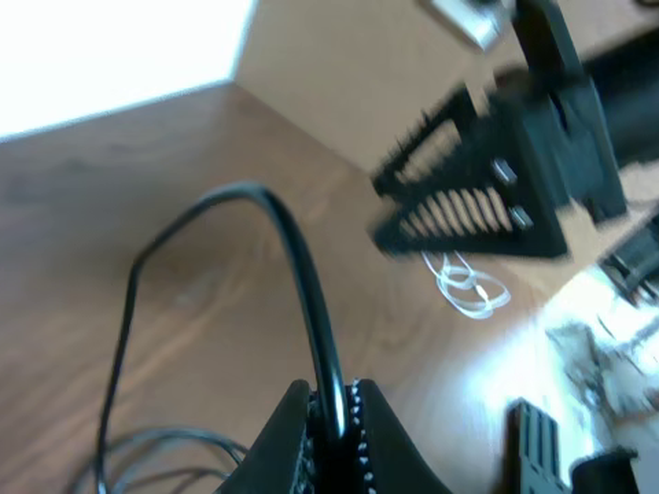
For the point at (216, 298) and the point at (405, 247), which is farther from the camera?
point at (216, 298)
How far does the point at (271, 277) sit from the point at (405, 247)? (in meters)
0.405
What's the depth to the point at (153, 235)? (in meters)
0.546
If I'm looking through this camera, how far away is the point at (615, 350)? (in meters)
2.570
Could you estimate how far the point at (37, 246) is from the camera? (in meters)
0.465
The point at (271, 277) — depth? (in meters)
0.586
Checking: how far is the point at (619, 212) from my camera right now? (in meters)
0.177
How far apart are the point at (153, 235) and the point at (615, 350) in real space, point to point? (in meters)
2.838
